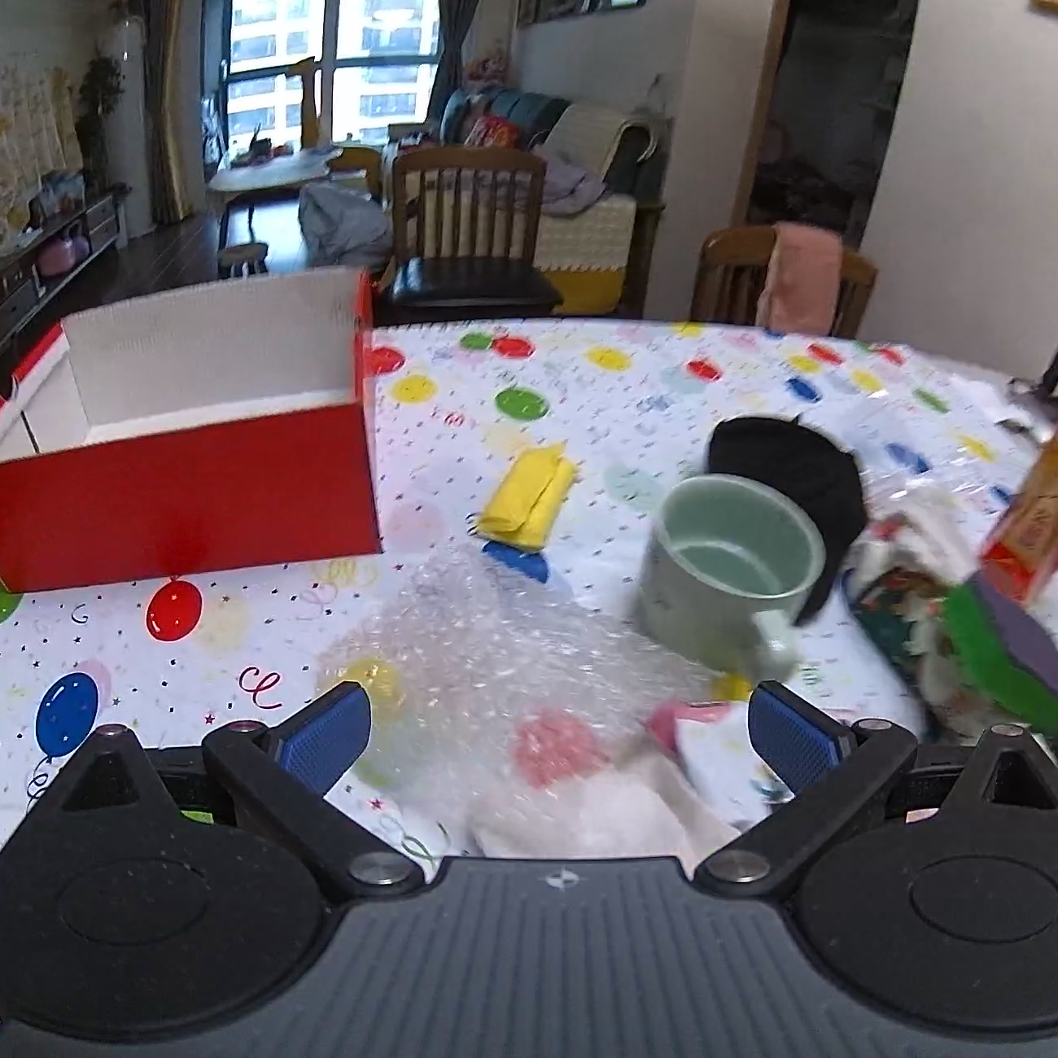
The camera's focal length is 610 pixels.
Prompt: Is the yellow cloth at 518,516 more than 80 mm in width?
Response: no

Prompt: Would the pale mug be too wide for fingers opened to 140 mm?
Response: no

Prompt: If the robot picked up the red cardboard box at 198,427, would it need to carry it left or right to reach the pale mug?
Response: right

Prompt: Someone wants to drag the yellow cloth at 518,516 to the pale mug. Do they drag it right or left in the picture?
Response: right

